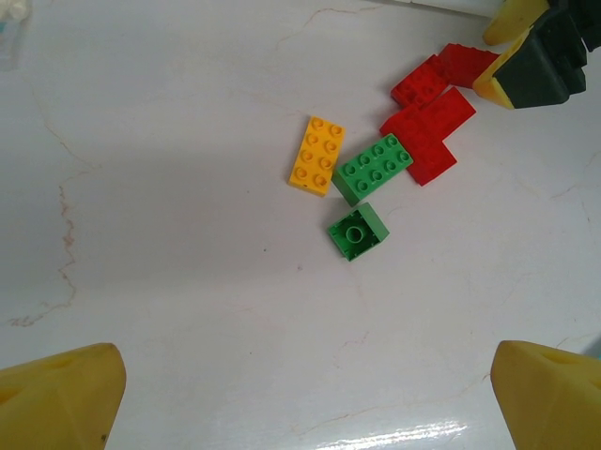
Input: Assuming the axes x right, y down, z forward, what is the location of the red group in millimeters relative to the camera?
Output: [110, -88, 318]
